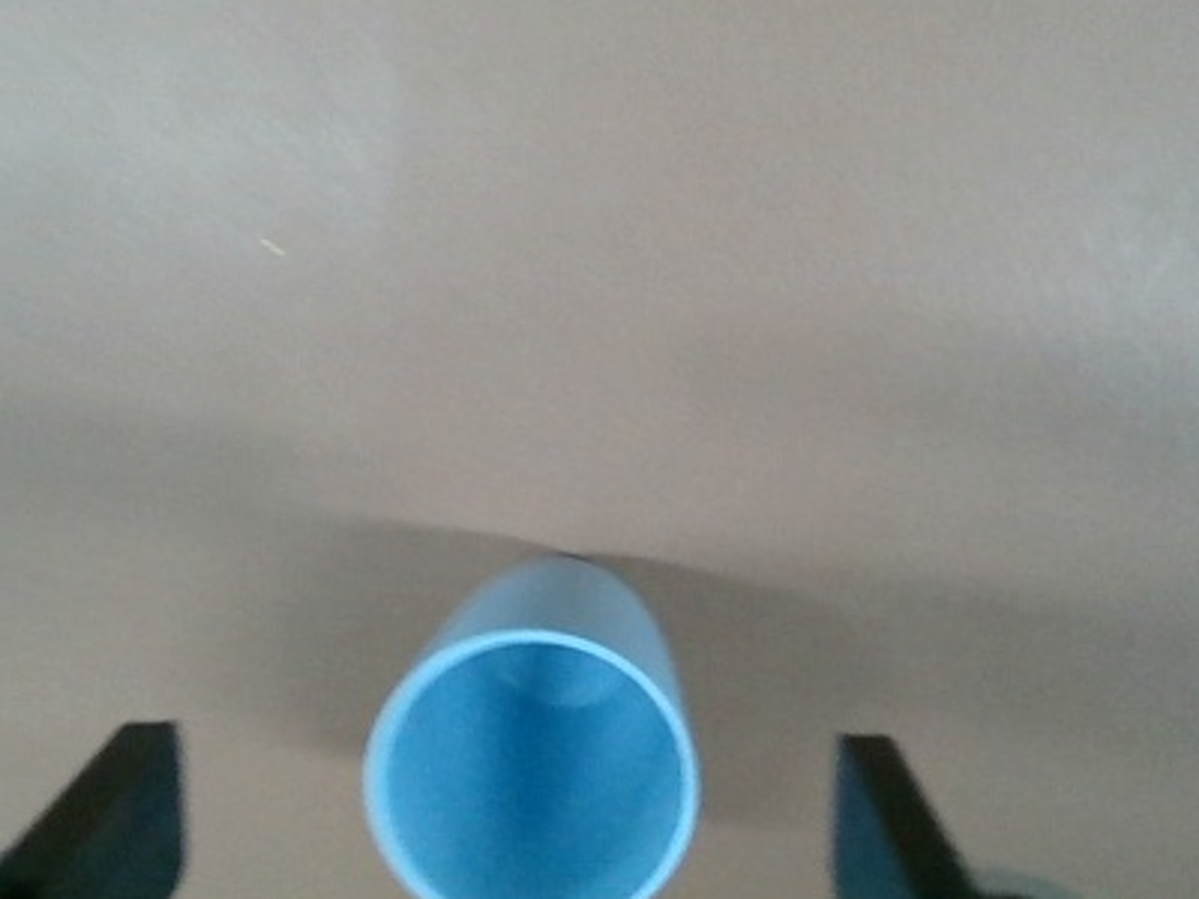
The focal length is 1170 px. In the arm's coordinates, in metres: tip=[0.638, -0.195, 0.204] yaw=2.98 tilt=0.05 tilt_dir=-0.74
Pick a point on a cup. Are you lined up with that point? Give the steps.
Cup: at (529, 753)
Spot straight below the gripper: (577, 515)
Offset right in the picture ≈ -0.015 m
Offset up in the picture ≈ -0.067 m
Picture right, in the arm's axes = (cos(yaw), sin(yaw)) = (cos(2.98), sin(2.98)) = (-0.987, 0.161)
Picture up, in the arm's axes = (-sin(yaw), cos(yaw)) = (-0.161, -0.987)
Move = offset right × picture right + offset up × picture up = -0.015 × (-0.987, 0.161) + (-0.067) × (-0.161, -0.987) = (0.026, 0.064) m
Target = tip + move = (0.638, -0.195) + (0.026, 0.064) = (0.664, -0.131) m
Distance to move = √(0.026² + 0.064²) = 0.069 m
Lined up (within 0.02 m)? 0.069 ≥ 0.02, so no
